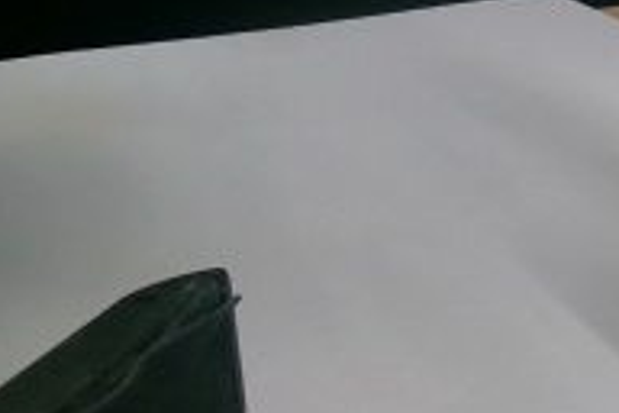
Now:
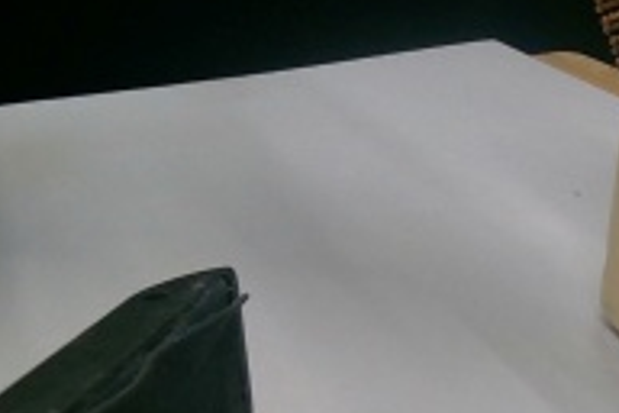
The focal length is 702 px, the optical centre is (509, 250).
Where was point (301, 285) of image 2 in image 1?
[368, 254]
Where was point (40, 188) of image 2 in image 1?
[77, 145]
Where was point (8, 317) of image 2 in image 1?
[45, 287]
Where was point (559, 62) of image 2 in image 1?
out of view
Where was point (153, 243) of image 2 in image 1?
[201, 206]
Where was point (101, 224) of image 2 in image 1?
[144, 184]
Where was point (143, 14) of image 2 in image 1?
out of view
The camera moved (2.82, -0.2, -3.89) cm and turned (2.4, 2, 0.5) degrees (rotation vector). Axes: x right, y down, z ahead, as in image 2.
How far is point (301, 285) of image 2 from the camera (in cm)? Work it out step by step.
Same point in image 1: (368, 254)
Lens distortion: small
Corrected for the turn = (368, 254) rotated by (-2.4, -2, -0.5) degrees = (342, 285)
Disparity in x = 342 - 301 = 41 px
Pixels from centre = 342 - 509 = -167 px
Depth = (focal length × move right - pixels from centre × move ahead) / disparity = (702 × 2.82 - (-167) × (-3.89)) / 41 = (1979.64 - 649.63) / 41 = 1330.01 / 41 = 32.4 cm
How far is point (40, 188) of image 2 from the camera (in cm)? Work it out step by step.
Same point in image 1: (77, 145)
Lens distortion: small
Corrected for the turn = (77, 145) rotated by (-2.4, -2, -0.5) degrees = (44, 177)
Disparity in y = 177 - 188 = -11 px
Pixels from centre = 177 - 250 = -73 px
Depth = (focal length × move down - pixels from centre × move ahead) / disparity = (702 × (-0.2) - (-73) × (-3.89)) / (-11) = (-140.4 - 283.97) / (-11) = -424.37 / (-11) = 38.6 cm
